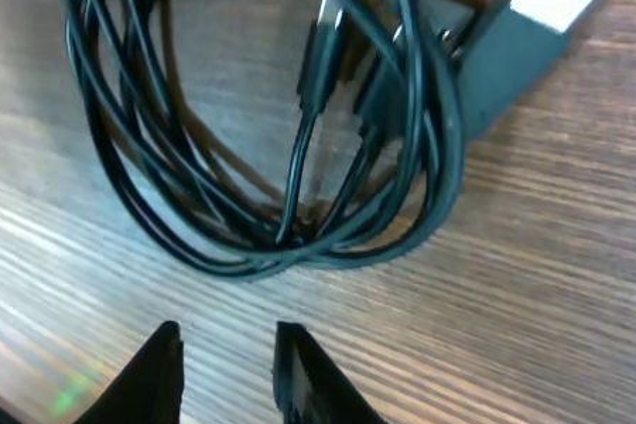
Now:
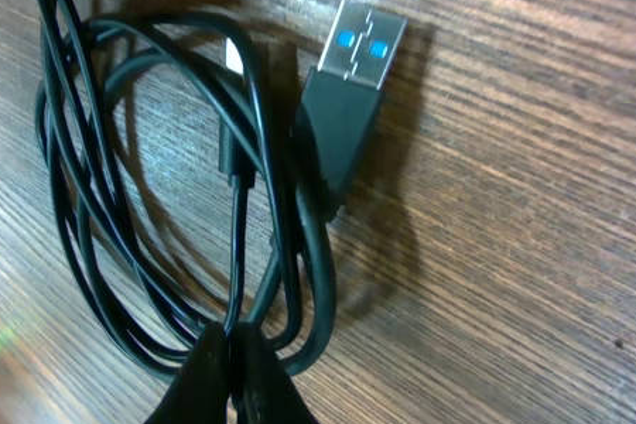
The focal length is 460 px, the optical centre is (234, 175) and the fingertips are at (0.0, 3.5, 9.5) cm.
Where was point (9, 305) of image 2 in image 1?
[95, 338]
